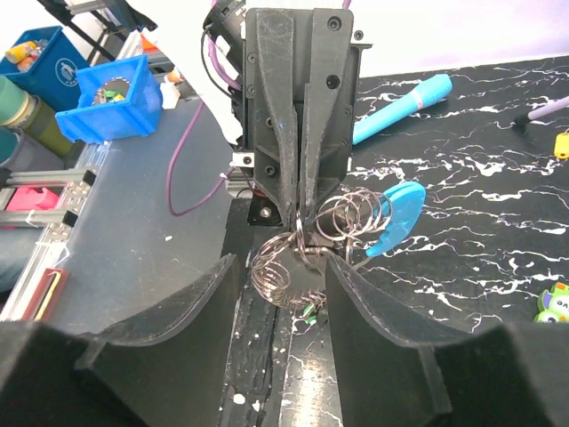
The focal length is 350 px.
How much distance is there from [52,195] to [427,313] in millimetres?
844

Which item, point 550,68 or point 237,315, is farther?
point 550,68

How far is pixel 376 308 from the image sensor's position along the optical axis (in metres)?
0.088

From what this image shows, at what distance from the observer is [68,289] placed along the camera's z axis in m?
0.690

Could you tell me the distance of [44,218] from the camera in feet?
2.549

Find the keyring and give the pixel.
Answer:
(270, 274)

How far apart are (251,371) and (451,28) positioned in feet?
2.293

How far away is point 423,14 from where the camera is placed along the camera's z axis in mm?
634

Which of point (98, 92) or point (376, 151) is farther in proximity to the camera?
point (98, 92)

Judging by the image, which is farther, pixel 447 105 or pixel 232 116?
pixel 447 105

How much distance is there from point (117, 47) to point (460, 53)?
86.80 inches

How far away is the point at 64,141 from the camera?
211.8 cm

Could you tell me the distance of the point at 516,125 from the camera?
0.577m

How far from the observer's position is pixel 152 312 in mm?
85

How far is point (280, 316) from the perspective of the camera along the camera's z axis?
1.800 feet

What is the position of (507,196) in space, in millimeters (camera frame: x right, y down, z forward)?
(340, -32, 529)

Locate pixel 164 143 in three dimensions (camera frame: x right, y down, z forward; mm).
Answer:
(-280, -171, 810)

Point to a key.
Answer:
[308,312]

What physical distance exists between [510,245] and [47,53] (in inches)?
94.92
